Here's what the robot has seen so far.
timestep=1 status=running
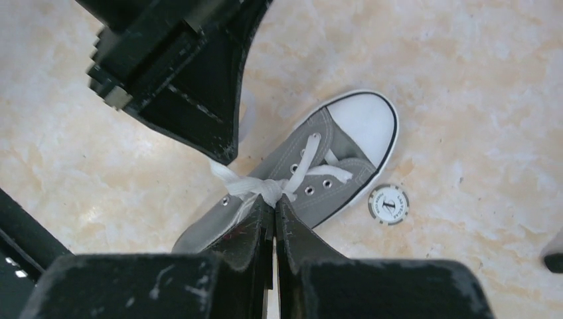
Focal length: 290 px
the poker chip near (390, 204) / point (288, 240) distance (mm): 223
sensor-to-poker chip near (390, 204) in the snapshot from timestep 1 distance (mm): 283
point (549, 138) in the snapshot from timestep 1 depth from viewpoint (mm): 293
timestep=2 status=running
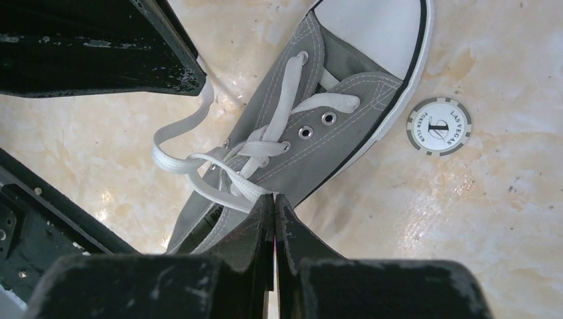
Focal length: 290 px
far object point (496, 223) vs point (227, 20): point (227, 20)
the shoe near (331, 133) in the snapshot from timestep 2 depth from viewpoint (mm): 181
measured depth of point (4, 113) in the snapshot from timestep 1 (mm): 302
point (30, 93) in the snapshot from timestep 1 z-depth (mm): 304
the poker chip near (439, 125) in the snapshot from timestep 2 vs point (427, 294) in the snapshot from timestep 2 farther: poker chip near (439, 125) in the snapshot from timestep 2
